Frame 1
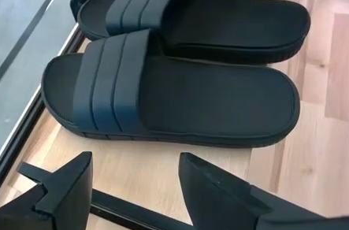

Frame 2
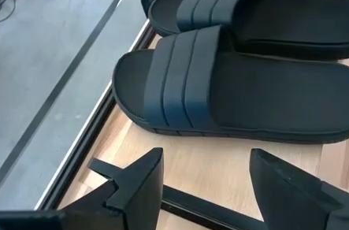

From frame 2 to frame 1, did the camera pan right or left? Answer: right
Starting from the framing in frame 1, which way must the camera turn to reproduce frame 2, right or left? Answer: left
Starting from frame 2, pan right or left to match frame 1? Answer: right
